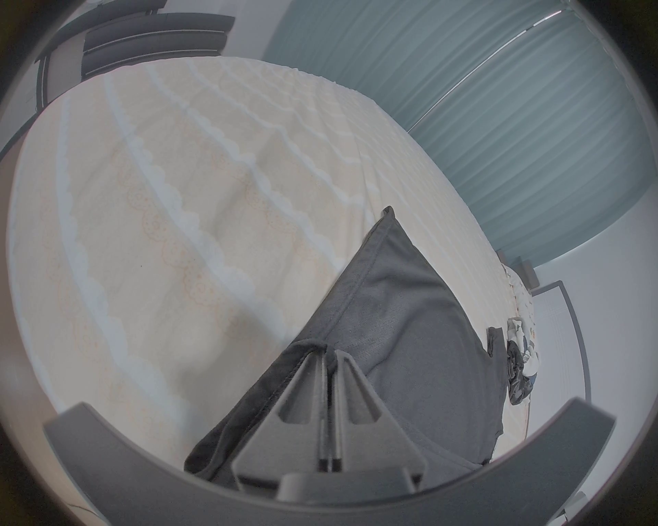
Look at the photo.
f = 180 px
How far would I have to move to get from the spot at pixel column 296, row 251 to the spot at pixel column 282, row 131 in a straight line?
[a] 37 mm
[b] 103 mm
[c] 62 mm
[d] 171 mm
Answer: d
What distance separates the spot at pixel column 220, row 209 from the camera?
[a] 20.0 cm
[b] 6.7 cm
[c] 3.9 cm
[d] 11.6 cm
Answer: d
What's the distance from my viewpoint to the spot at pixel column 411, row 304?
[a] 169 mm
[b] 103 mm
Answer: a
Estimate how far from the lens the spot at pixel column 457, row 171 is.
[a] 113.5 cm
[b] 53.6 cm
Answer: a
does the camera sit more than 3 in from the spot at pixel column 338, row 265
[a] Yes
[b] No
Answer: a
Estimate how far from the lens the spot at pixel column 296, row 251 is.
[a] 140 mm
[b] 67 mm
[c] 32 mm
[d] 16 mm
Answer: a
